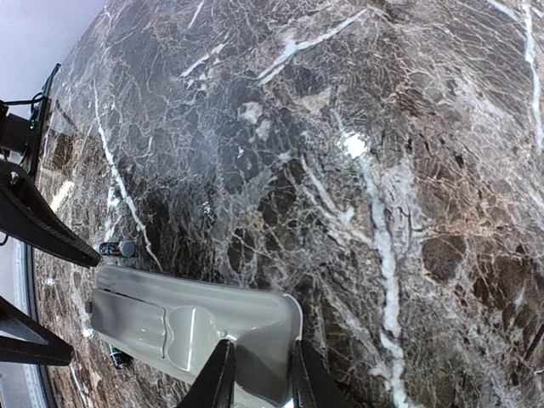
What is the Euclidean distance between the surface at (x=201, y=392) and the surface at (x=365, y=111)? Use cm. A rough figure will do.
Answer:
12
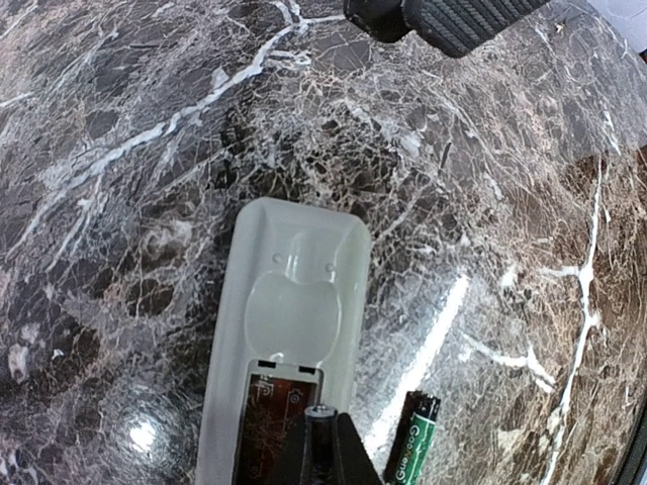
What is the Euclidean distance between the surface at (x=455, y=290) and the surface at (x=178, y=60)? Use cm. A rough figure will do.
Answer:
17
